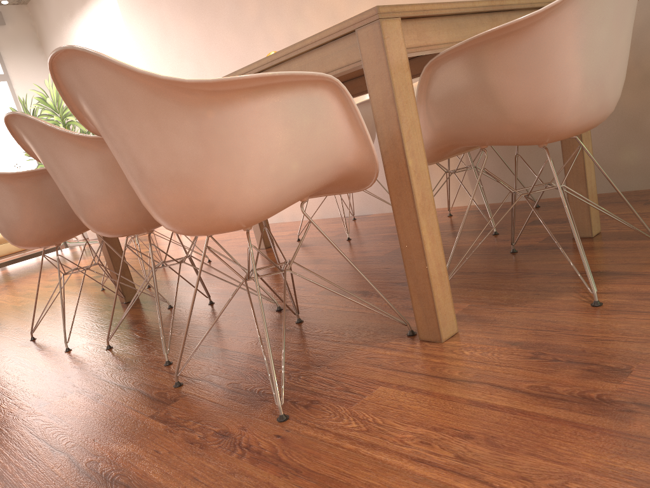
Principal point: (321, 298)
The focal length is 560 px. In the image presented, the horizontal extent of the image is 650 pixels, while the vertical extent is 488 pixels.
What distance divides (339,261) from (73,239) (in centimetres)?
679

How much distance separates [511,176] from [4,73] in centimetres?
791

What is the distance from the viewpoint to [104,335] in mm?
2382

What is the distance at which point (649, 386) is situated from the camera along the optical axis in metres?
1.03

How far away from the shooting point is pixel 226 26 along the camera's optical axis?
13.8 ft

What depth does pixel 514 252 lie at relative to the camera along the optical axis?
2084 millimetres

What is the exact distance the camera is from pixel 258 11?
390cm

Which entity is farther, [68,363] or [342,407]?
[68,363]

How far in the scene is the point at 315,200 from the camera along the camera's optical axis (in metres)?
4.18

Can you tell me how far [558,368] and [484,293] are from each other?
0.58 meters

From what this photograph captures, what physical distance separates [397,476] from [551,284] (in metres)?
0.97

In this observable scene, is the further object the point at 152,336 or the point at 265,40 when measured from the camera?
the point at 265,40

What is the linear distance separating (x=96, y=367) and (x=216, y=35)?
3258mm

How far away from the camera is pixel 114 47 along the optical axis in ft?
22.5

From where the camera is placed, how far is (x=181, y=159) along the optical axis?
46.1 inches

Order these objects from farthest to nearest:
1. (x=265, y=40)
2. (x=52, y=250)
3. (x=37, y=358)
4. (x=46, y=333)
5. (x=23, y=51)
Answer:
(x=23, y=51), (x=52, y=250), (x=265, y=40), (x=46, y=333), (x=37, y=358)

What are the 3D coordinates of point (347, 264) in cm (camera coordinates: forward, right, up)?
(256, 12, 15)

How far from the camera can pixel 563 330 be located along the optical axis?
4.43 feet

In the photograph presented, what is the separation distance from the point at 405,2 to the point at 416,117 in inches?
83.6

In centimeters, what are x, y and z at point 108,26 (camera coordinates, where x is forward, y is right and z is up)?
(677, -256, 329)

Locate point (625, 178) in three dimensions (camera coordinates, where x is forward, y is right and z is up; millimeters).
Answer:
(2602, 1415, 555)

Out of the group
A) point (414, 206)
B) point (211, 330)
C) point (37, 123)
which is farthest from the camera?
point (211, 330)

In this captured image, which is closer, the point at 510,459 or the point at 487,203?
the point at 510,459
